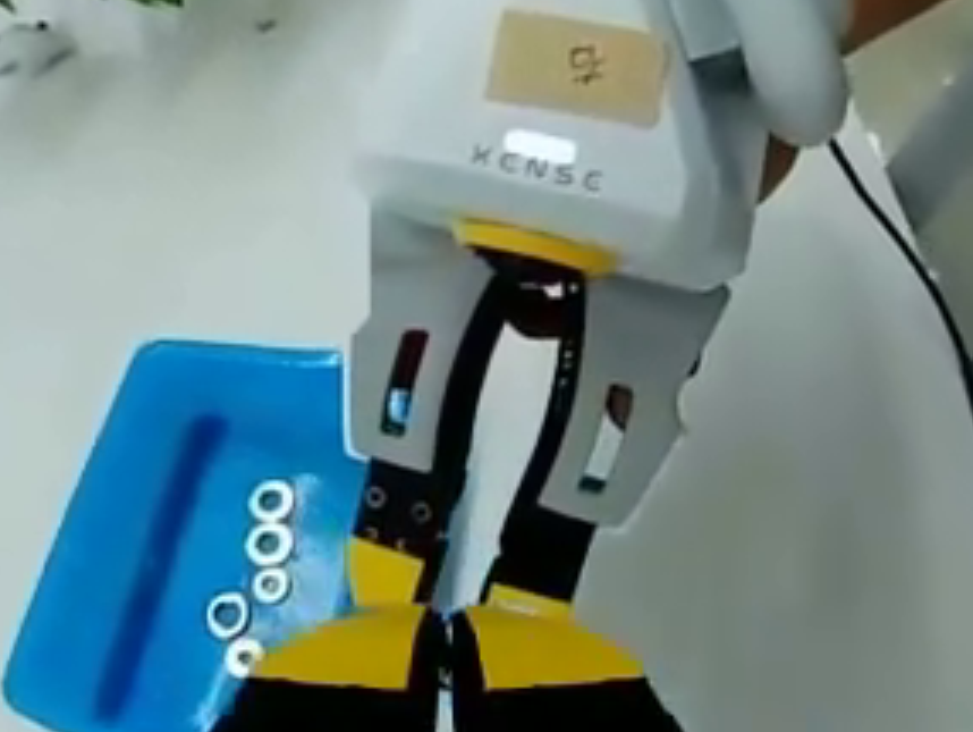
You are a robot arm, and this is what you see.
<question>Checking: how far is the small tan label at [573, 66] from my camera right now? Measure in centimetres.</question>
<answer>10.1 centimetres</answer>
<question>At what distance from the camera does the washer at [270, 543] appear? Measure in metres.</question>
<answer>0.276 metres</answer>
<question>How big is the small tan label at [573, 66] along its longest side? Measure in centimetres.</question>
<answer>2.5 centimetres</answer>
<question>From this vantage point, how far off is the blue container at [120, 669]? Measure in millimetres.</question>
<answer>236 millimetres</answer>
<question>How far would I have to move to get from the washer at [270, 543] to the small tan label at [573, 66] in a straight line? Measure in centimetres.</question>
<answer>24.1 centimetres</answer>
